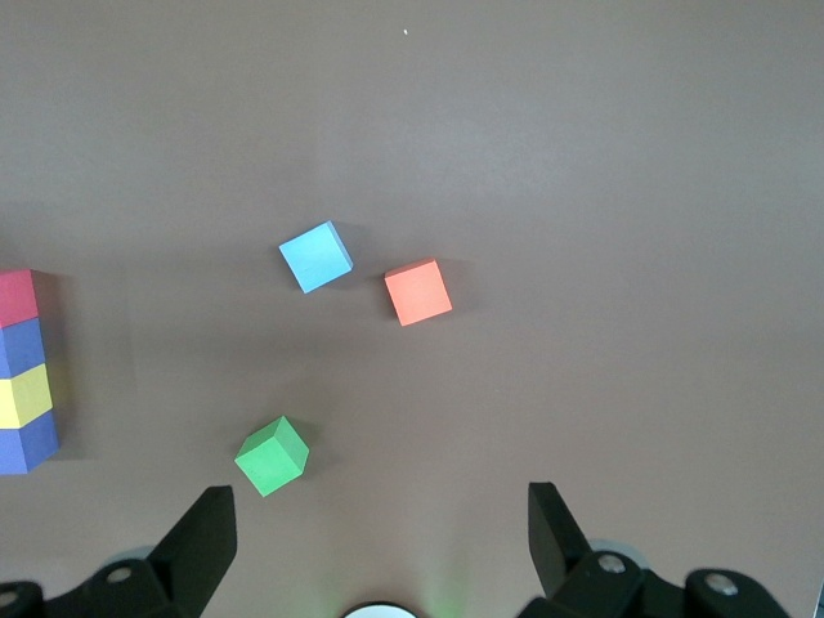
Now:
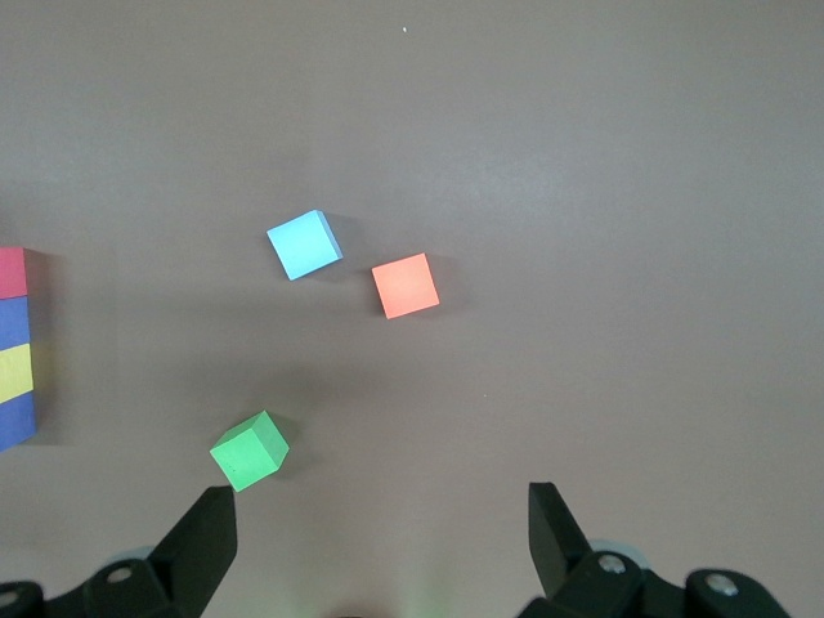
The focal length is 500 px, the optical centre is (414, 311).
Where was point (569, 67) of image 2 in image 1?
[572, 65]
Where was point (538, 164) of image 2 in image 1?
[543, 164]
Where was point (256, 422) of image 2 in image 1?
[278, 430]
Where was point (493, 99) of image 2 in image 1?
[497, 101]
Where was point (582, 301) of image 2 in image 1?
[588, 297]
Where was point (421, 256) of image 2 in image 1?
[432, 263]
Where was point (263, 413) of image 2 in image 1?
[282, 419]
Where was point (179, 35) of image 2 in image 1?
[174, 45]
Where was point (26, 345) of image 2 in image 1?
[42, 366]
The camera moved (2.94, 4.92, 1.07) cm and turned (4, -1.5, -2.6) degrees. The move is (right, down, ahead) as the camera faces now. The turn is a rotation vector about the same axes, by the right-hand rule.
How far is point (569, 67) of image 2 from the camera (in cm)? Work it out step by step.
Same point in image 1: (572, 65)
Lens distortion: small
With the camera's turn undone = (572, 65) rotated by (-4, 1.5, 2.6) degrees = (591, 112)
Parallax in y = 112 - 67 = 45 px
Pixels from centre = 112 - 311 = -199 px
Depth = (focal length * move down - pixels from centre * move ahead) / parallax = (500 * 4.92 - (-199) * 1.07) / 45 = (2460 - (-212.93)) / 45 = 2672.93 / 45 = 59.4 cm
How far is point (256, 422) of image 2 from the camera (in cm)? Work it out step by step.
Same point in image 1: (278, 430)
Lens distortion: small
With the camera's turn undone = (278, 430) rotated by (-4, 1.5, 2.6) degrees = (283, 460)
Parallax in y = 460 - 422 = 38 px
Pixels from centre = 460 - 311 = 149 px
Depth = (focal length * move down - pixels from centre * move ahead) / parallax = (500 * 4.92 - 149 * 1.07) / 38 = (2460 - 159.43) / 38 = 2300.57 / 38 = 60.5 cm
